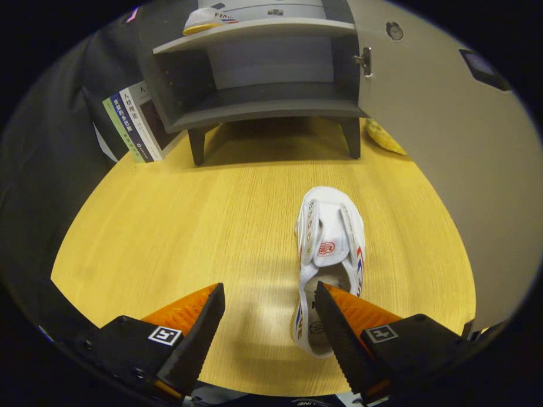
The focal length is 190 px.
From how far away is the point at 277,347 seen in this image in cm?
16.2

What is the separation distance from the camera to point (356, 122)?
0.291m

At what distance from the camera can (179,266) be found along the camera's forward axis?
24.9 centimetres

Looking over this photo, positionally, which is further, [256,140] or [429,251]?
[256,140]

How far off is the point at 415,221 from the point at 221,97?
48.5cm

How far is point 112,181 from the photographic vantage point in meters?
0.459

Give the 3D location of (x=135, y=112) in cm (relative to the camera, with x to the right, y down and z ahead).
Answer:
(-33.0, -25.9, 33.1)

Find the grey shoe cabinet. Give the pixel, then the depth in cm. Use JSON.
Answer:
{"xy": [256, 69], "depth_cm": 40.0}

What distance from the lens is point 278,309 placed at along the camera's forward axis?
0.640 feet

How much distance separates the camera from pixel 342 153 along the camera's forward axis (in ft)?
1.197

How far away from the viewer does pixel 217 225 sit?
0.289 meters

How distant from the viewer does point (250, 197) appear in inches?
12.45

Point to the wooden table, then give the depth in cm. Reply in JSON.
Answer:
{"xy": [185, 229], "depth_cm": 29.3}

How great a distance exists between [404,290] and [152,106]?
0.649 meters

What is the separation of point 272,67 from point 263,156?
309 mm

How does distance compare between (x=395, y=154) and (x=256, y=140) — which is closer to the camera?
(x=395, y=154)

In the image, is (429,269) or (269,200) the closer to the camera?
(429,269)

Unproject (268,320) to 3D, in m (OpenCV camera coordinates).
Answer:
(-0.004, 0.157, 0.187)

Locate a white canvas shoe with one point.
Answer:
[330, 240]

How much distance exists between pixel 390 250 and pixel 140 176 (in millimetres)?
580
